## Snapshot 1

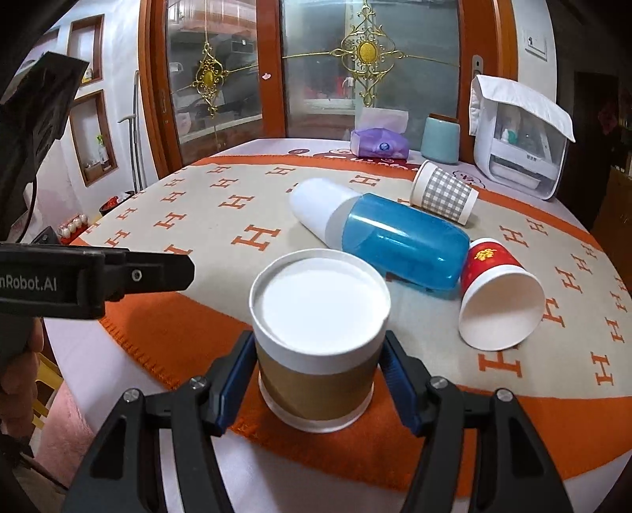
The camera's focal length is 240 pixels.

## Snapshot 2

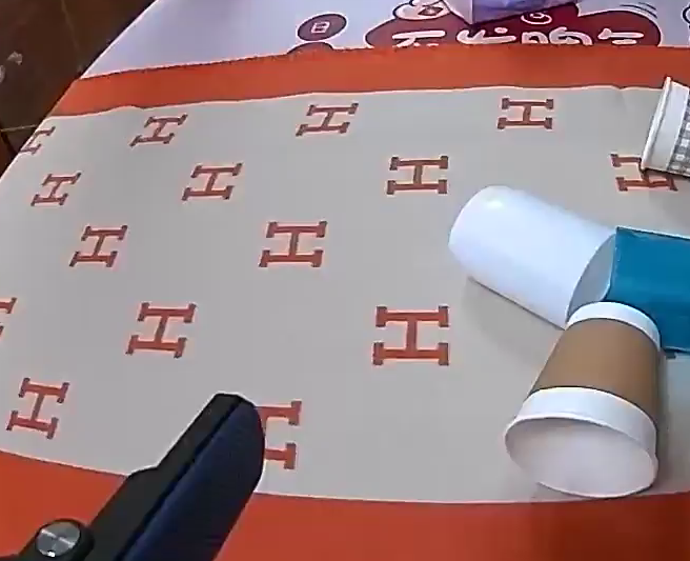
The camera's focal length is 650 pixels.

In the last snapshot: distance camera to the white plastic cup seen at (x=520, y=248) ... 0.357 meters.
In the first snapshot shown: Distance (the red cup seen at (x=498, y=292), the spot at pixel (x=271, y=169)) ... 0.463 meters.
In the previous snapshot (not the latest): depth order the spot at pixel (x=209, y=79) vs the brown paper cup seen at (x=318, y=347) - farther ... The spot at pixel (x=209, y=79).
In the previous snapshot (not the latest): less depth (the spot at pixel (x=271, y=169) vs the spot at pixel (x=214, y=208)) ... The spot at pixel (x=214, y=208).
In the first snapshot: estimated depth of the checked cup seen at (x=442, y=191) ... 0.269 meters.
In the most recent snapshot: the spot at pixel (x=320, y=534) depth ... 0.322 meters.
